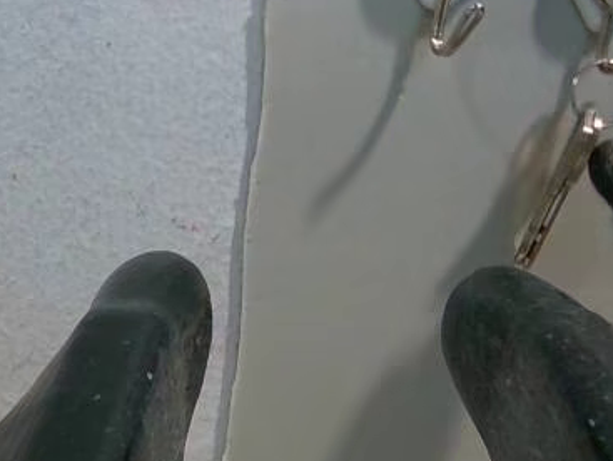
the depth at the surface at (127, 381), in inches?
About 2.6 inches
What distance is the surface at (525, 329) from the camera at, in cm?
About 8.1 centimetres
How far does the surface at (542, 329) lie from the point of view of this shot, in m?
About 0.078 metres
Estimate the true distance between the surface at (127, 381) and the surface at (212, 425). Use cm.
About 16.7 centimetres
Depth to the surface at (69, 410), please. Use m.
About 0.062 metres
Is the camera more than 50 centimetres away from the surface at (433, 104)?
No
